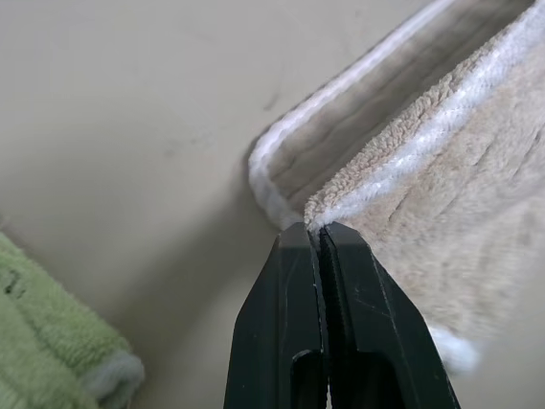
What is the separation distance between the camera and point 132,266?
0.145m

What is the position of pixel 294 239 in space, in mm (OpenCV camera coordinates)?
(5, 8, 84)

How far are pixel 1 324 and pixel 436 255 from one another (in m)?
0.133

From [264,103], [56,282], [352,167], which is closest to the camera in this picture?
[352,167]

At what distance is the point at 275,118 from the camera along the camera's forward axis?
0.175 meters

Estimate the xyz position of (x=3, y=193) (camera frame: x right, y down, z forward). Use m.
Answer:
(-0.113, -0.004, 0.158)

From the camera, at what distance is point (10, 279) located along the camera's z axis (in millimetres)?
124

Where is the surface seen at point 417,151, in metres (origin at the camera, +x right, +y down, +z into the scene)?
(0.043, -0.016, 0.111)

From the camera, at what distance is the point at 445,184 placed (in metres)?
0.120

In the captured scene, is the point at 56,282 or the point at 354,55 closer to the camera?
the point at 56,282

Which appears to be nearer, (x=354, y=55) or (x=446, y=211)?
(x=446, y=211)

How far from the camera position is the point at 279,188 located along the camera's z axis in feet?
0.517

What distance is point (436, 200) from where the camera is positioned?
119 millimetres

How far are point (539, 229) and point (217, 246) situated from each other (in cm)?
12.1

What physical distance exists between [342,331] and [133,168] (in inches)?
5.07

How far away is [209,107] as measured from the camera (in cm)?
17.7

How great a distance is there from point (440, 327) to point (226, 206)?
0.296 ft

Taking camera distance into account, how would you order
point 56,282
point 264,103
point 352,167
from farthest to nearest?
point 264,103 > point 56,282 > point 352,167

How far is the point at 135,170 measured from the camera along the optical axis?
16.3 cm

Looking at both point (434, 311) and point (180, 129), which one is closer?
point (434, 311)

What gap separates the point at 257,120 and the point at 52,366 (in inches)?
4.81

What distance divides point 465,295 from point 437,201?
0.109 ft

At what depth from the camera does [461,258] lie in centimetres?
12.3
